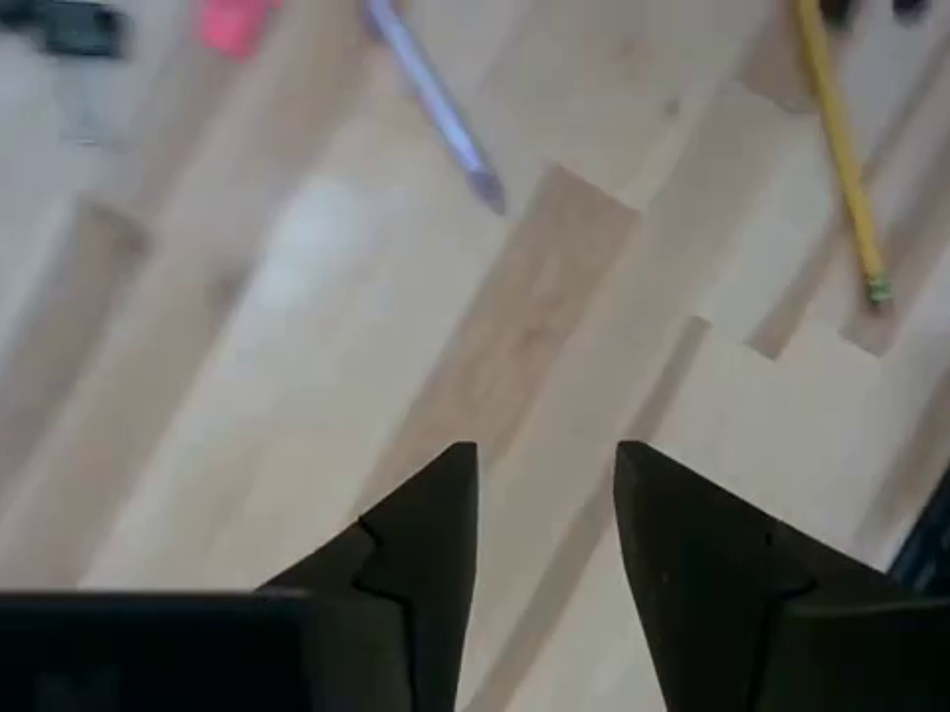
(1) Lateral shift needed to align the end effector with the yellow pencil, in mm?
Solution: Right: 168 millimetres.
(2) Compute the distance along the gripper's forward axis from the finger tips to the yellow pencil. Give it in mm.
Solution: 201 millimetres.
